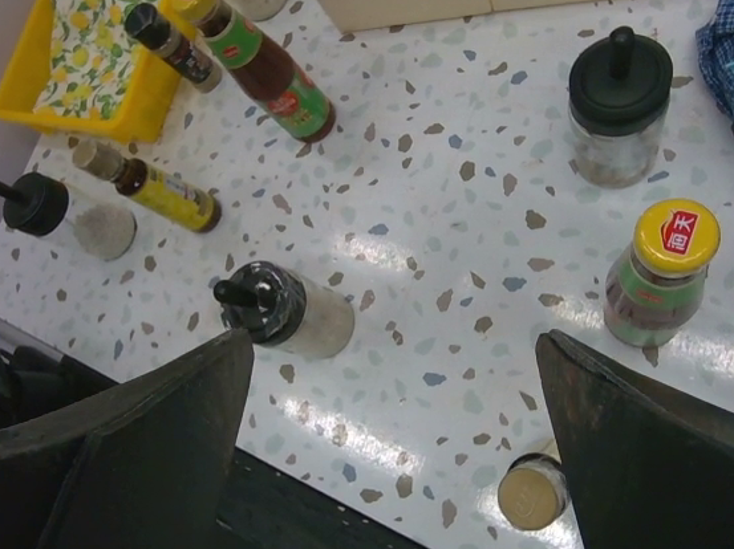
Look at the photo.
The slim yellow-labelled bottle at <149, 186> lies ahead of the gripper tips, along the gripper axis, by 28.4 cm.
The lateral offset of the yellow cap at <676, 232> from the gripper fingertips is 11.9 cm right.
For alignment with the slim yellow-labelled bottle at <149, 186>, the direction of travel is left.
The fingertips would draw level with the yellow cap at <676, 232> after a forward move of 7.3 cm.
